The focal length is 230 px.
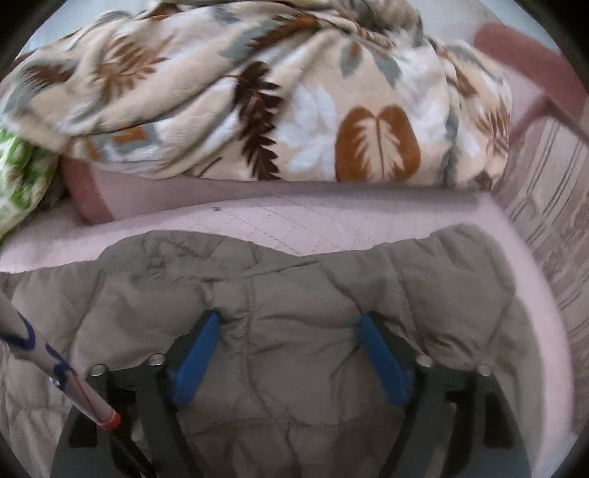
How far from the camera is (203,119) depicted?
0.188 meters

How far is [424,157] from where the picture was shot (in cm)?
23.0

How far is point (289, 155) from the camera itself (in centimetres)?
23.8

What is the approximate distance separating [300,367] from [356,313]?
45mm

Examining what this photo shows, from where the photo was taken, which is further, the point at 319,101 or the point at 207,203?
the point at 207,203

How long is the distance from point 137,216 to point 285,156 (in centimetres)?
21.9

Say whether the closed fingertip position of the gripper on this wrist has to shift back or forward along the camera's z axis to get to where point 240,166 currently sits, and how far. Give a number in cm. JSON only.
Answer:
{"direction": "forward", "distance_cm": 11.2}

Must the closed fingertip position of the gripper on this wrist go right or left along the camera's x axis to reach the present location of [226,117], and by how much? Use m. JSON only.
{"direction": "left", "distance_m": 0.068}

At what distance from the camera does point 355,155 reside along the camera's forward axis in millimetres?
238

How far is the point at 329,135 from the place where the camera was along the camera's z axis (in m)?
0.226

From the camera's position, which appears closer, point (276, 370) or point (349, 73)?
point (276, 370)

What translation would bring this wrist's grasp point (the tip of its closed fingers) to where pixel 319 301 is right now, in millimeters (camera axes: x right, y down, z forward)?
(15, -9, -1)

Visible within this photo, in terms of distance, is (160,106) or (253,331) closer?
(253,331)

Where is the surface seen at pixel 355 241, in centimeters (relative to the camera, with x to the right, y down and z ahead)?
(7.3, -1.5, 25.1)

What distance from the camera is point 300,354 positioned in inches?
4.74

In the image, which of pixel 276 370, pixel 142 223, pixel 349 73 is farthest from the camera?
pixel 142 223

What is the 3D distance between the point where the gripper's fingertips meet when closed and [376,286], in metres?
0.053

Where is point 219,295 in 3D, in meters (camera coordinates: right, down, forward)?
(-0.043, 0.025, 0.129)

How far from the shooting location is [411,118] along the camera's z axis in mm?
218

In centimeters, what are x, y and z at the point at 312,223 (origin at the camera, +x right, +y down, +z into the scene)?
(2.5, -3.6, 26.2)

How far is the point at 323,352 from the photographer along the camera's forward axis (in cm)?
12.2

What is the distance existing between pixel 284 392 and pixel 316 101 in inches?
10.49

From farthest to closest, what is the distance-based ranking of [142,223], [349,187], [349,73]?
[349,187], [142,223], [349,73]

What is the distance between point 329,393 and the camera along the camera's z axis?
11.0cm

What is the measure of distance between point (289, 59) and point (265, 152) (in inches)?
4.57

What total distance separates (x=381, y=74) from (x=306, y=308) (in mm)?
288

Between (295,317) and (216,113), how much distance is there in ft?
0.675
